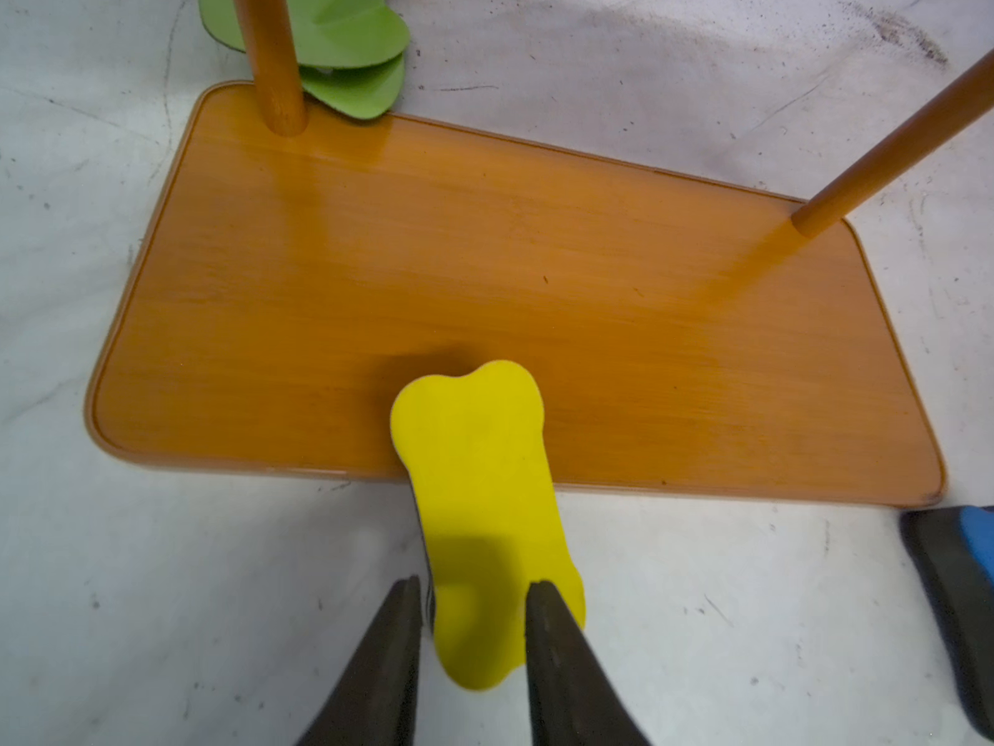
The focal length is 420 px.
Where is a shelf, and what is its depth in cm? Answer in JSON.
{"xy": [473, 288], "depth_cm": 15.1}
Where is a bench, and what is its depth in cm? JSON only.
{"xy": [264, 321], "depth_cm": 12.9}
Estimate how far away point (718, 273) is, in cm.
18.1
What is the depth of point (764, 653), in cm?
13.5
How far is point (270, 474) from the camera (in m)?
0.117
